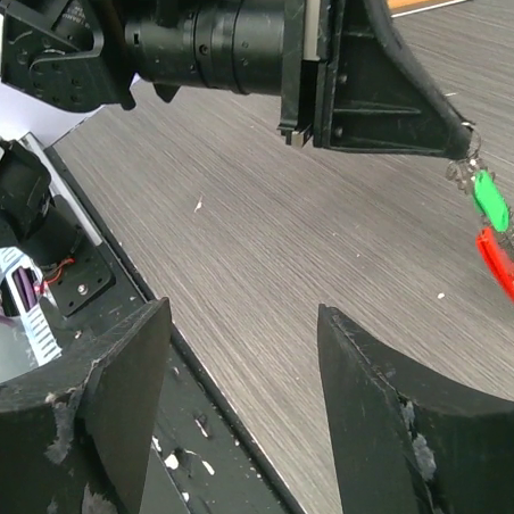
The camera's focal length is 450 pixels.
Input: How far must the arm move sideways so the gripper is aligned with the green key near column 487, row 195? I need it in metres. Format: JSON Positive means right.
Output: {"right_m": 0.139}
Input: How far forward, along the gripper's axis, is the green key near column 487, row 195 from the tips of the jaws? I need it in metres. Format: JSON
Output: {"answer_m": 0.111}
